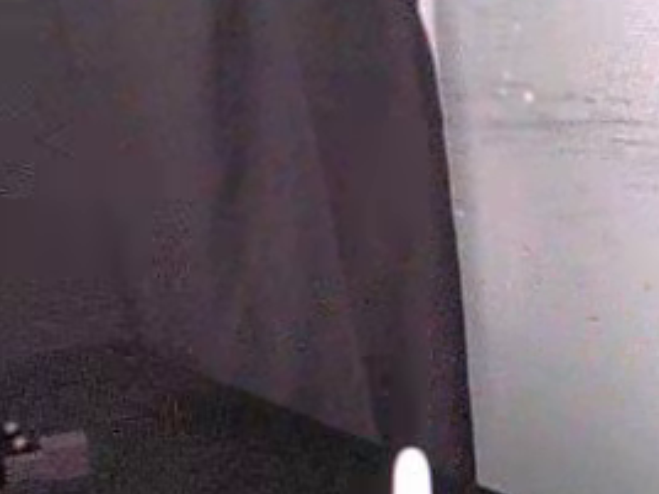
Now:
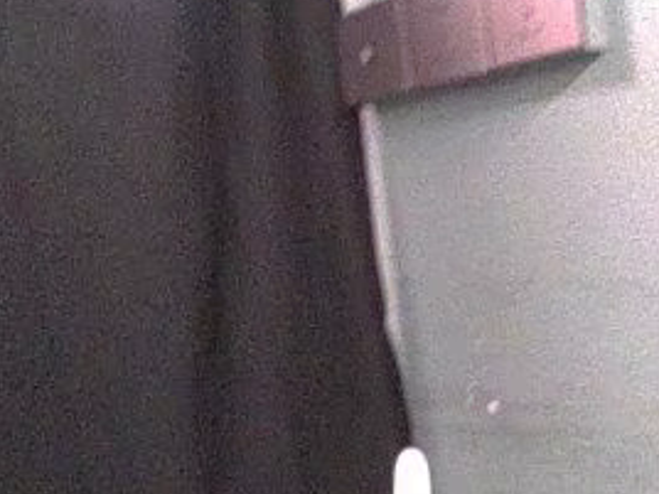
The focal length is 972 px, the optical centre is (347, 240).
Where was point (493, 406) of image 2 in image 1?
[529, 96]
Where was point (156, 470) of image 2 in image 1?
[175, 159]
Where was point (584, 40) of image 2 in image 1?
out of view
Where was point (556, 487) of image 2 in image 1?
[591, 181]
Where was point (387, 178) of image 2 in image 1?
out of view
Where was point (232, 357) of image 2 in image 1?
[252, 42]
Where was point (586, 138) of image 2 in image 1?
out of view
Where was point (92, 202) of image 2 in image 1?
out of view
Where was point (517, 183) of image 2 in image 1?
out of view
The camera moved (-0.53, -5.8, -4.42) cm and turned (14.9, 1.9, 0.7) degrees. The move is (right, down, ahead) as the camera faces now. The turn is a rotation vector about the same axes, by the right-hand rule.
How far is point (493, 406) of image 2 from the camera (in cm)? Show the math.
Match in image 1: (529, 96)
Lens distortion: small
Corrected for the turn = (529, 96) rotated by (-14.9, -1.9, -0.7) degrees = (495, 348)
Shift in y = 348 - 406 = -58 px
Pixels from centre = 348 - 240 = 108 px
Depth = (focal length * move down - pixels from centre * move ahead) / shift = (972 * (-5.8) - 108 * (-4.42)) / (-58) = (-5637.6 - (-477.36)) / (-58) = -5160.24 / (-58) = 89.0 cm
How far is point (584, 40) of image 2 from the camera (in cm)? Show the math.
Match in image 1: out of view, so can't triangulate
Depth by eye ≈ 75.4 cm
